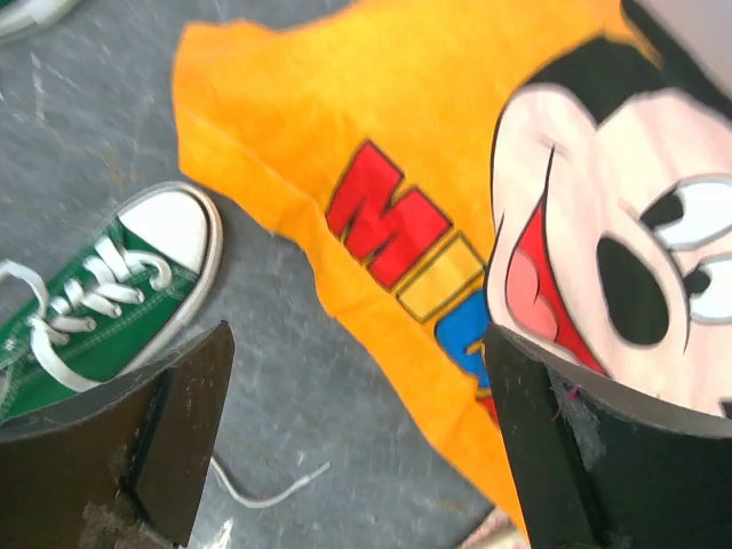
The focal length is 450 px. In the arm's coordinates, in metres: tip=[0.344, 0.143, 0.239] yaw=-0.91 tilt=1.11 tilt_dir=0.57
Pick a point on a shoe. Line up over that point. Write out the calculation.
Shoe: at (18, 23)
Spot straight below the gripper: (309, 365)
Error right in the picture: about -0.258 m
Error up in the picture: about 0.288 m
Picture right, in the arm's axes = (cos(yaw), sin(yaw)) = (cos(-0.91), sin(-0.91)) = (0.614, -0.790)
Picture up, in the arm's axes = (-sin(yaw), cos(yaw)) = (0.790, 0.614)
Move = error right * picture right + error up * picture up = -0.258 * (0.614, -0.790) + 0.288 * (0.790, 0.614) = (0.069, 0.381) m
New position = tip + move = (0.344, 0.143) + (0.069, 0.381) = (0.413, 0.524) m
Distance to move = sqrt(0.069^2 + 0.381^2) = 0.387 m
Lined up to begin with (within 0.02 m)? 0.387 >= 0.02, so no
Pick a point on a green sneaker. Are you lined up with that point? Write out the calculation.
Green sneaker: at (133, 286)
Spot straight below the gripper: (309, 365)
Error right in the picture: about -0.129 m
Error up in the picture: about 0.052 m
Picture right, in the arm's axes = (cos(yaw), sin(yaw)) = (cos(-0.91), sin(-0.91)) = (0.614, -0.790)
Picture up, in the arm's axes = (-sin(yaw), cos(yaw)) = (0.790, 0.614)
Move = error right * picture right + error up * picture up = -0.129 * (0.614, -0.790) + 0.052 * (0.790, 0.614) = (-0.038, 0.134) m
New position = tip + move = (0.344, 0.143) + (-0.038, 0.134) = (0.306, 0.277) m
Distance to move = sqrt((-0.038)^2 + 0.134^2) = 0.139 m
Lined up (within 0.02 m)? 0.139 >= 0.02, so no
